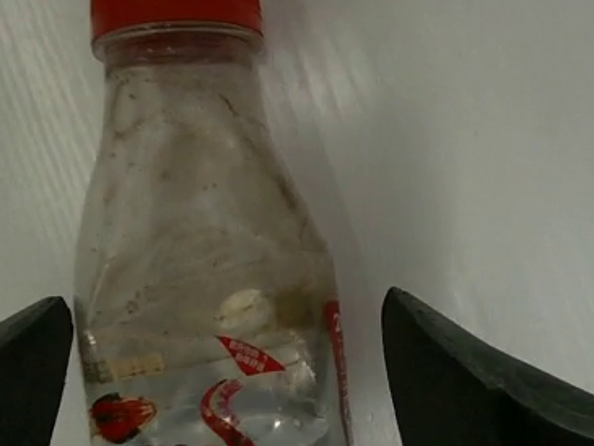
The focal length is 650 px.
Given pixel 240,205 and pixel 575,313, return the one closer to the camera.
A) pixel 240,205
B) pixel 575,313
A) pixel 240,205
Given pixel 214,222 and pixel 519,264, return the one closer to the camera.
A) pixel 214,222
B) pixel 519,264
A) pixel 214,222
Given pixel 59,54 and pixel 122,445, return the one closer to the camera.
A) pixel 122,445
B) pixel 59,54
A) pixel 122,445
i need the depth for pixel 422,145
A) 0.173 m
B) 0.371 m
A) 0.173 m
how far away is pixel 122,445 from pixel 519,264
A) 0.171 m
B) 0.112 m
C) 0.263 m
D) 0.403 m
B) 0.112 m
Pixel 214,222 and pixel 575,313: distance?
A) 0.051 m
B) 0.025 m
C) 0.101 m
C) 0.101 m
